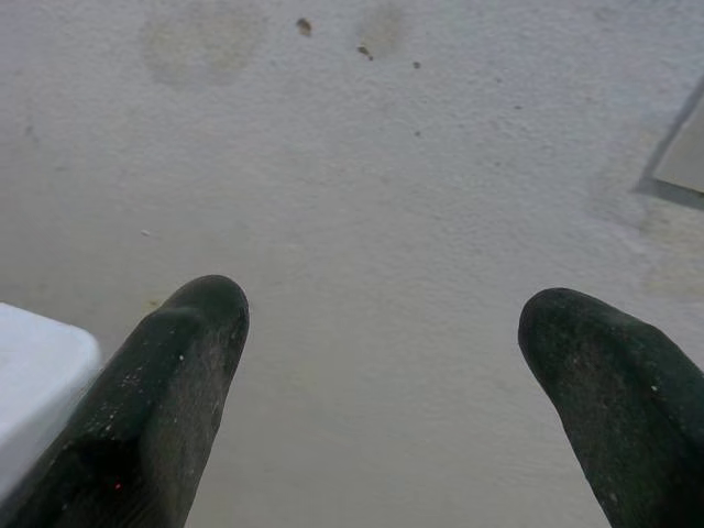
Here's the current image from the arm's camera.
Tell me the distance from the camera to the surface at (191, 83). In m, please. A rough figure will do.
0.25 m
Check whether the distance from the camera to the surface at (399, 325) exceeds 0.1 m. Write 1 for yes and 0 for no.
1
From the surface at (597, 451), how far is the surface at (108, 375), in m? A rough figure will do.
0.08 m
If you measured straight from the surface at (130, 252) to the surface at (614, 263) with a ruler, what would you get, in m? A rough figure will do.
0.32 m
